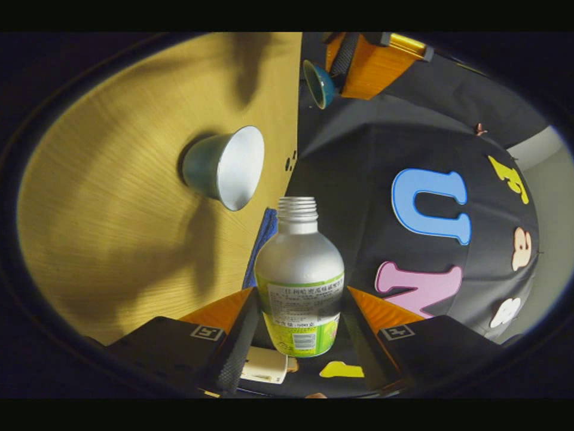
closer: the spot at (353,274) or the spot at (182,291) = the spot at (182,291)
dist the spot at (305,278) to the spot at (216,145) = 12 centimetres
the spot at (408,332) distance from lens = 5 centimetres
